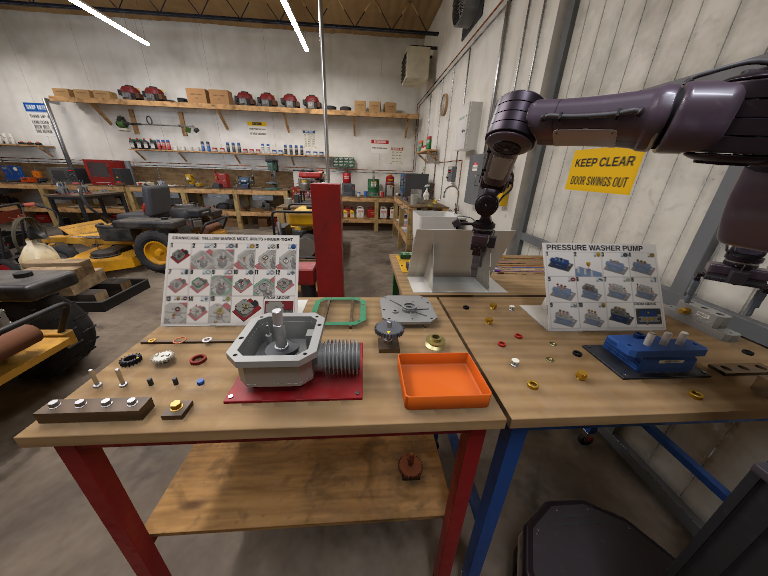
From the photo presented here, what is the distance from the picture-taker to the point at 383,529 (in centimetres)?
112.0

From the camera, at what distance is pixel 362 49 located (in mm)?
5776

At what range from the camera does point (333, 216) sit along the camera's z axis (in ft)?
3.809

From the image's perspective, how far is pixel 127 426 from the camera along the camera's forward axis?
0.532 meters

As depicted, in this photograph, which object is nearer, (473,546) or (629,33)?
(473,546)

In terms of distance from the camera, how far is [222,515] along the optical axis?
31.32 inches

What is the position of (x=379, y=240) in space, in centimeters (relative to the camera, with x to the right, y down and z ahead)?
(-9.6, -101.4, 580.9)

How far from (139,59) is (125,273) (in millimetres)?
5155

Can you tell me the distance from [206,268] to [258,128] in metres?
6.799

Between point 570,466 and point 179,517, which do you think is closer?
point 179,517

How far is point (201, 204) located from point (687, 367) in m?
8.220

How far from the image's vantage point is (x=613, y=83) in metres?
1.522

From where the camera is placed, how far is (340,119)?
624.8 centimetres

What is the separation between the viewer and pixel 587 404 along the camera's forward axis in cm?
62.0

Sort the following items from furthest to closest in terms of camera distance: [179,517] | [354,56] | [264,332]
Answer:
[354,56], [179,517], [264,332]

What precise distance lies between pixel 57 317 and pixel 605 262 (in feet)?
9.711

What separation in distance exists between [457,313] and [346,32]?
23.435ft

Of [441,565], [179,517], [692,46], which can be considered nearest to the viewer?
[179,517]

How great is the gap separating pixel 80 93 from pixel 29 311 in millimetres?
6707

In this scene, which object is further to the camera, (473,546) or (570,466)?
(570,466)

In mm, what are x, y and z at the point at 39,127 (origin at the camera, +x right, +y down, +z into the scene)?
(-7488, -3489, 5917)

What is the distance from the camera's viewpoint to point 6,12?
17.012ft

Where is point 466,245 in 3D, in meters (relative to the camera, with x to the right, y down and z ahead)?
(0.359, -0.185, 1.183)
